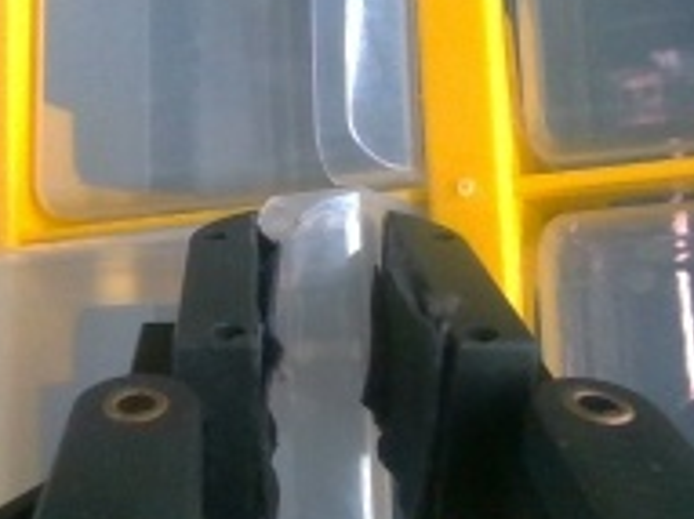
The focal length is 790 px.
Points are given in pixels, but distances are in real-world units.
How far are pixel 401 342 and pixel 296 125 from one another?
0.194 ft

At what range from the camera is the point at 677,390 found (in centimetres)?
11.4

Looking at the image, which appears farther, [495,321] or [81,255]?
[81,255]

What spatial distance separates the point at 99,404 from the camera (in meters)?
0.069

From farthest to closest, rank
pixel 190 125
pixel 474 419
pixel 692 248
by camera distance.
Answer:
pixel 190 125
pixel 692 248
pixel 474 419

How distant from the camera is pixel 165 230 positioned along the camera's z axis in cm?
13.6

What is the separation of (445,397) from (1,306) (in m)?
0.105

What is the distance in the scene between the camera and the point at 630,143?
0.115 m

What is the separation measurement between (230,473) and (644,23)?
0.279 ft

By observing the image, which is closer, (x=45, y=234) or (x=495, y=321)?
(x=495, y=321)

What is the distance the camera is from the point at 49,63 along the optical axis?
156 mm

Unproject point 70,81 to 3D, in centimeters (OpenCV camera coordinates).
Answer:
(-5.6, -3.6, 15.4)

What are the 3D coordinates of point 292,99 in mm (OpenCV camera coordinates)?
(-10, -28, 135)

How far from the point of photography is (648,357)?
0.378 ft

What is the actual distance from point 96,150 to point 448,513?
102 mm

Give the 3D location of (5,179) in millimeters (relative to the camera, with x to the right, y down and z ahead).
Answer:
(-69, -16, 151)

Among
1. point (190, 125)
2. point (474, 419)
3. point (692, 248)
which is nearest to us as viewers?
point (474, 419)

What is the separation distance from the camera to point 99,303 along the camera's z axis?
0.476ft

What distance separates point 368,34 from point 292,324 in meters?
0.050

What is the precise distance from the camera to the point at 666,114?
0.375 feet

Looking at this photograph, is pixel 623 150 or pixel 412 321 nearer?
pixel 412 321

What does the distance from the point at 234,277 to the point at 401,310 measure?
19 millimetres

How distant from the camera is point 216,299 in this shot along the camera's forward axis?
8.5cm
